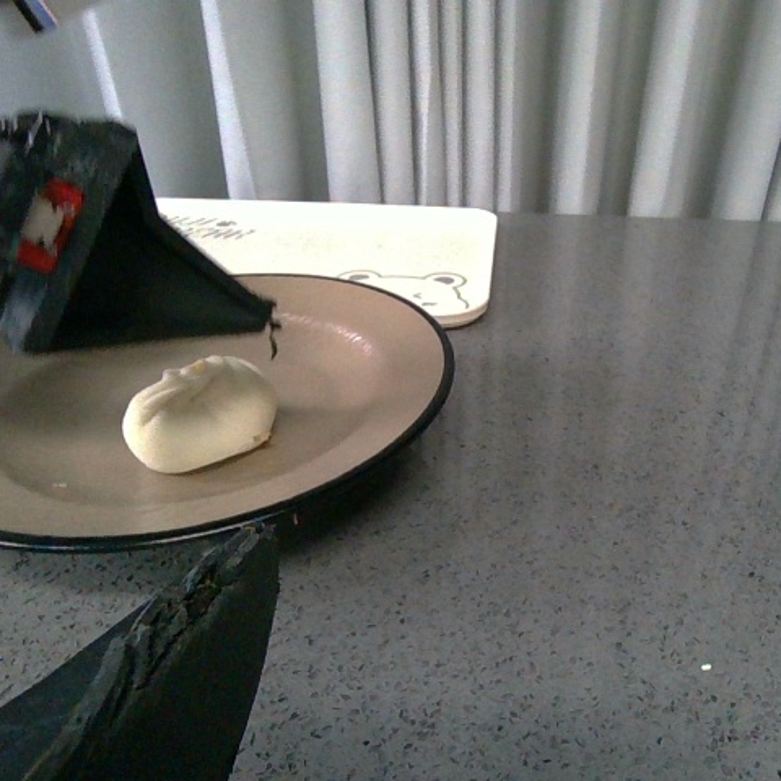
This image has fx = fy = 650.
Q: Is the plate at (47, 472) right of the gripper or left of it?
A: left
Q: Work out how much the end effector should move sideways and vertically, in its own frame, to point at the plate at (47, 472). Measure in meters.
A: 0.180 m to the left, then 0.086 m down
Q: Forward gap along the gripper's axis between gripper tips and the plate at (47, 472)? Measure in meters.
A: 0.132 m
